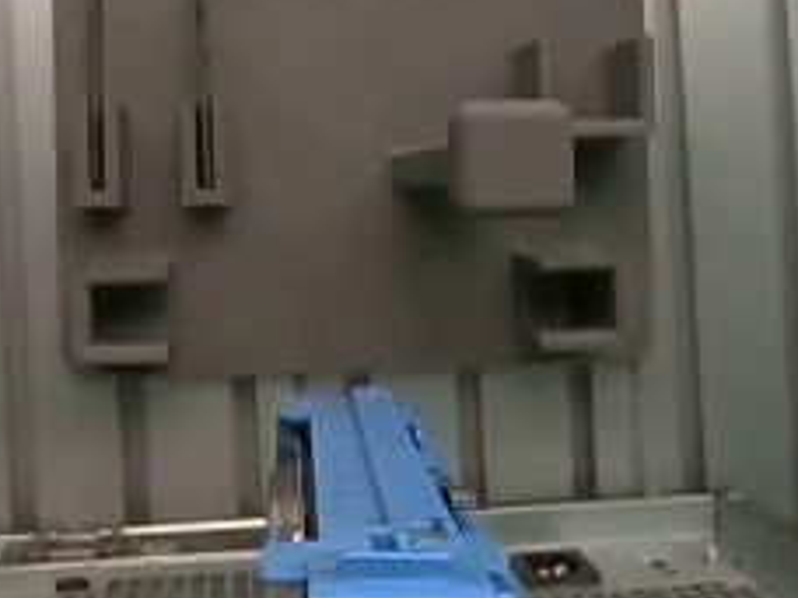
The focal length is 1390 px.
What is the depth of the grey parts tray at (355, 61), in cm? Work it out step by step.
Real span ≈ 20.1 cm
Opposite edges: (56, 71), (648, 55)
Span in pixels = √((648 - 56)² + (71 - 55)²) = 592 px
Distance from the camera = focal length × real span / span in pixels = 1390 × 20.1 / 592 = 47.2 cm
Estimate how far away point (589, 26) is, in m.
0.489
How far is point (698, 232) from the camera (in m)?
0.496
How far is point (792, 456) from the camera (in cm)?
49.4
